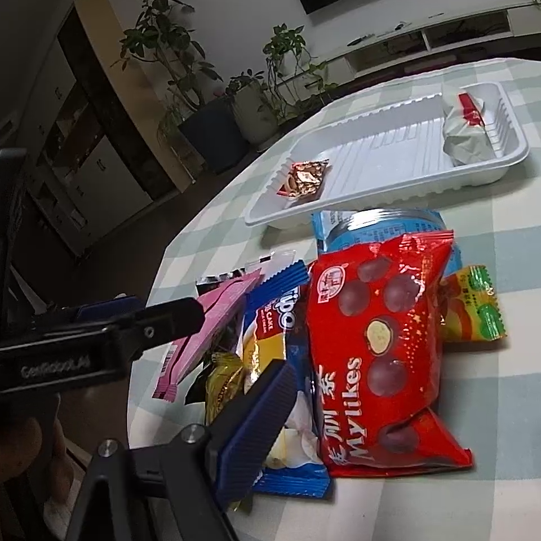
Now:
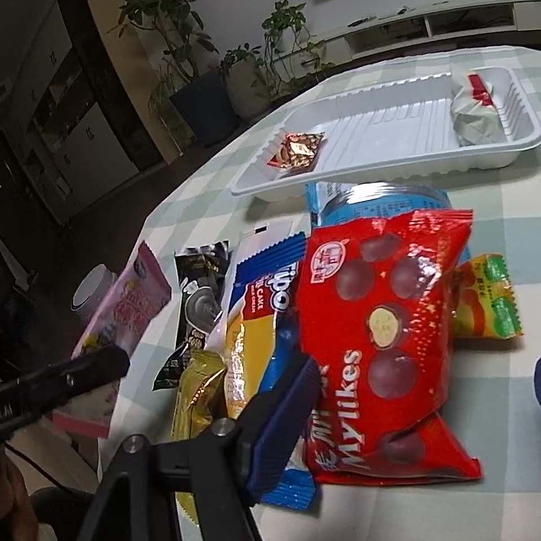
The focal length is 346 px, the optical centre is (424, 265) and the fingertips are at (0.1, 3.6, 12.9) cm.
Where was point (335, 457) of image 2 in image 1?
[344, 451]
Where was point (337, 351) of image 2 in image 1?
[342, 359]
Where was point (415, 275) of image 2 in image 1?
[403, 291]
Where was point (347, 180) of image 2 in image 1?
[350, 206]
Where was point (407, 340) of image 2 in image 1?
[398, 346]
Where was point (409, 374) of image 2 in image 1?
[401, 376]
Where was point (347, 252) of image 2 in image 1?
[347, 274]
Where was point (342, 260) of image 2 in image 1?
[343, 281]
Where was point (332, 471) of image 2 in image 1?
[344, 465]
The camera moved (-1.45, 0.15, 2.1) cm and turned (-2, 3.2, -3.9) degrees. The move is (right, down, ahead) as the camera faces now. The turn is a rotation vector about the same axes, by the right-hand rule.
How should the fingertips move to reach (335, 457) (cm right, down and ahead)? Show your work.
Same point in image 1: (344, 451)
Lens distortion: large, but it has little effect on this depth
Corrected for the turn = (344, 451) rotated by (2, -3.2, 3.9) degrees = (313, 432)
Disparity in y = 432 - 457 = -25 px
Pixels from centre = 432 - 265 = 167 px
Depth = (focal length × move down - pixels from centre × move ahead) / disparity = (346 × 0.15 - 167 × 2.1) / (-25) = (51.9 - 350.7) / (-25) = -298.8 / (-25) = 12.0 cm
Right of the camera ≈ -3.6 cm
Down from the camera ≈ 7.7 cm
From the fingertips = (right, down, depth) - fingertips = (-3.6, 7.7, 12.0) - (0.1, 3.6, 12.9) = (-3.7, 4.1, -0.9) cm
Would closing now pinch that exact spot? no
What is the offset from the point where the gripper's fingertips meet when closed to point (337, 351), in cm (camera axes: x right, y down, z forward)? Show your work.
Same point in image 1: (342, 359)
Lens distortion: small
Corrected for the turn = (342, 359) rotated by (2, -3.2, 3.9) degrees = (316, 341)
Disparity in x = 316 - 337 = -21 px
Pixels from centre = 316 - 424 = -108 px
Depth = (focal length × move right - pixels from centre × move ahead) / disparity = (346 × (-1.45) - (-108) × 2.1) / (-21) = (-501.7 - (-226.8)) / (-21) = -274.9 / (-21) = 13.1 cm
Right of the camera ≈ -3.4 cm
Down from the camera ≈ 3.4 cm
From the fingertips = (right, down, depth) - fingertips = (-3.4, 3.4, 13.1) - (0.1, 3.6, 12.9) = (-3.5, -0.2, 0.2) cm
Would closing now pinch that exact spot? maybe
